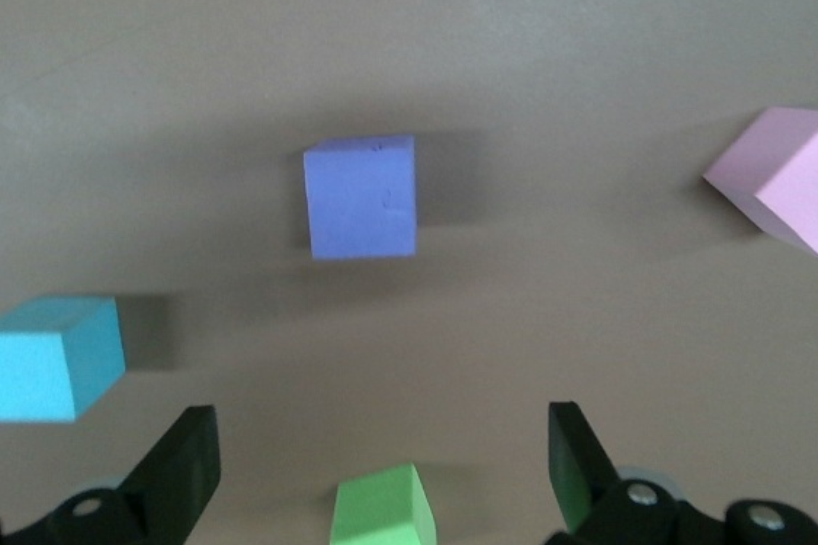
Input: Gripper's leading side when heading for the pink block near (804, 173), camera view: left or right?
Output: right
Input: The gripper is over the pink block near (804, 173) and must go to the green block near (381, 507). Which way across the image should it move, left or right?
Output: left
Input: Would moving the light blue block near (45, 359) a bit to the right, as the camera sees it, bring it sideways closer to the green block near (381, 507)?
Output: yes
